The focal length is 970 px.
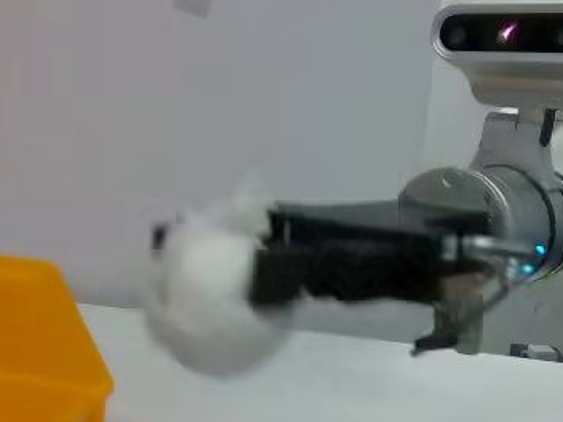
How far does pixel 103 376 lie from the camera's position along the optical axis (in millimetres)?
495

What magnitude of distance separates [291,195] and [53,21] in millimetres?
252

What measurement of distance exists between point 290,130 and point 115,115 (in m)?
0.153

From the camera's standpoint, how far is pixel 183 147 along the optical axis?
33.77 inches

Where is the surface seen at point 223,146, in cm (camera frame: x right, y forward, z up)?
(-5.1, 85.5, 5.6)

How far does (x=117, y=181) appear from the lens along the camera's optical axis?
34.16 inches

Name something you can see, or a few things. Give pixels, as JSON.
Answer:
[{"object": "ball", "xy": [210, 294]}]

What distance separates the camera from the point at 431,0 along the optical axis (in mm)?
823

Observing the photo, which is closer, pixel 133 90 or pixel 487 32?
pixel 487 32

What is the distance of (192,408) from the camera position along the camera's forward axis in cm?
63.7

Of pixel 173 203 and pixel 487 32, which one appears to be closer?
pixel 487 32

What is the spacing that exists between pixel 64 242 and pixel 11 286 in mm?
392

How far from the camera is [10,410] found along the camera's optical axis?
1.635 ft

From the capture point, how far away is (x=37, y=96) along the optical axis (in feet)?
2.819

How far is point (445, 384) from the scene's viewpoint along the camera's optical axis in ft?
2.365

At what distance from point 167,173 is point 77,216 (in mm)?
92

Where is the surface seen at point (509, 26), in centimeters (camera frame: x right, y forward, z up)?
(9.0, 39.6, 7.3)
